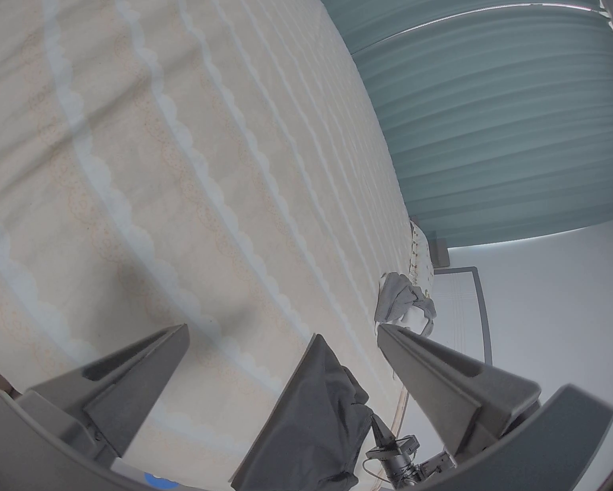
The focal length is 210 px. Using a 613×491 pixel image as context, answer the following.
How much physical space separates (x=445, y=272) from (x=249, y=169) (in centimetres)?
169.5

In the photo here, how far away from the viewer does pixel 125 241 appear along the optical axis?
102 mm

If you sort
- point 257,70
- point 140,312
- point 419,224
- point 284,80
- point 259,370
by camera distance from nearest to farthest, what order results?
point 140,312 < point 259,370 < point 257,70 < point 284,80 < point 419,224

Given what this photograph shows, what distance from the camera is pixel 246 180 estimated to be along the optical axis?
196mm

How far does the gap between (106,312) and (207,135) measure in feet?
0.53

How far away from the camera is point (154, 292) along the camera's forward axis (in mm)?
117

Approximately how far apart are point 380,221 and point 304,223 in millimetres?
437

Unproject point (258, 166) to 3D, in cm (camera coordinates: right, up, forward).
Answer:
(-5.1, 8.7, 21.2)

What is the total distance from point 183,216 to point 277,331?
6.03 inches

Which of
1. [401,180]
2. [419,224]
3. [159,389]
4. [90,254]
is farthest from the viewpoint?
[419,224]

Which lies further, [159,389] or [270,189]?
[270,189]

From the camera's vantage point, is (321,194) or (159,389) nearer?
(159,389)

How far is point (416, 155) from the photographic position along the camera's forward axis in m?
1.36

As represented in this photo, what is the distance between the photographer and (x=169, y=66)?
0.12 metres

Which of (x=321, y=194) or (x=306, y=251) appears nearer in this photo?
(x=306, y=251)

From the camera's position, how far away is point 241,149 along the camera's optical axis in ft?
0.64

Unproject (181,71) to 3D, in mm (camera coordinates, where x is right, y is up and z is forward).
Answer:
(-112, 161, 130)

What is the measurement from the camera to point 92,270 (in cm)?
8.3

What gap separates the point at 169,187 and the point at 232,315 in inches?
4.68

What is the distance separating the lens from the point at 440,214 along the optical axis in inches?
61.33

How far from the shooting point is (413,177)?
57.73 inches

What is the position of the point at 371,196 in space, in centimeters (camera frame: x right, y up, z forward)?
(19.4, 14.2, 59.1)

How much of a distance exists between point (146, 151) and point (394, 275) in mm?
624
